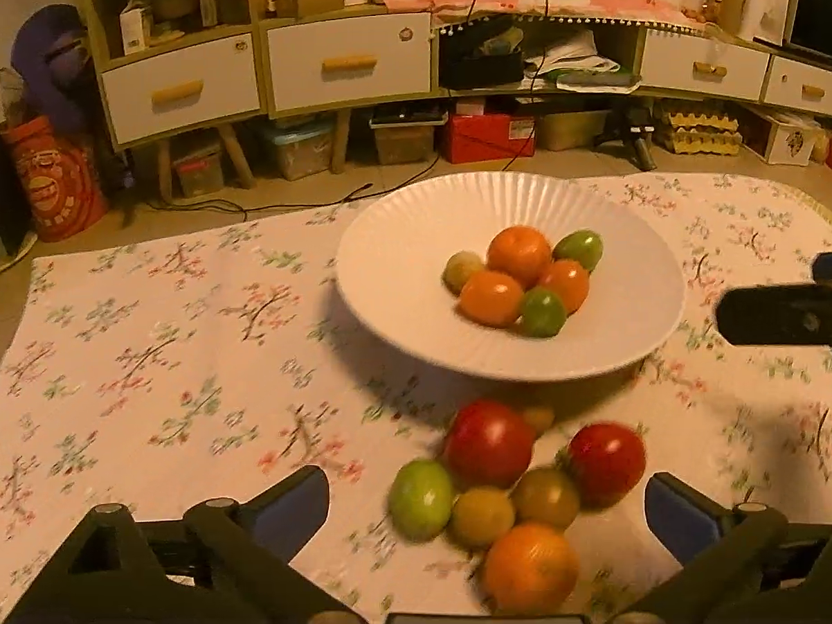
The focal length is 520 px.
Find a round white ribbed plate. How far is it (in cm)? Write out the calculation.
Position in the image: (392, 298)
Opposite edges: (336, 264), (684, 290)
Apparent size = sqrt((684 - 336)^2 + (290 - 264)^2) = 349 px
Actual size ≈ 20.3 cm
Depth = focal length * actual size / apparent size = 520 * 20.3 / 349 = 30.2 cm
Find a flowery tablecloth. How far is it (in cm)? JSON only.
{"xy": [157, 368], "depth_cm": 27.1}
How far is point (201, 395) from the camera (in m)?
0.261
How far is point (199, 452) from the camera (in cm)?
23.5
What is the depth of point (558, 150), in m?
1.289
